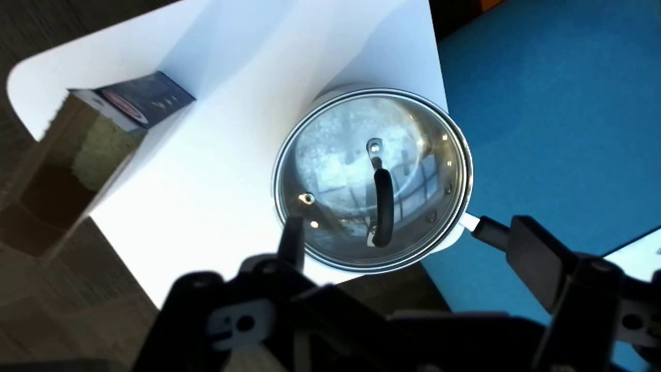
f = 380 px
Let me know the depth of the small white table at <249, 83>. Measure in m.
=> 0.379
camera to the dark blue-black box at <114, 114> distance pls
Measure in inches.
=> 9.6
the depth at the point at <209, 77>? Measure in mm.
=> 374
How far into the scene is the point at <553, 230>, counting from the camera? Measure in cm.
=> 68.6
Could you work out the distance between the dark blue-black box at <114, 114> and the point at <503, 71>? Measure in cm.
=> 53.0
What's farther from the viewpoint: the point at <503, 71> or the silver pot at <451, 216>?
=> point at <503, 71>
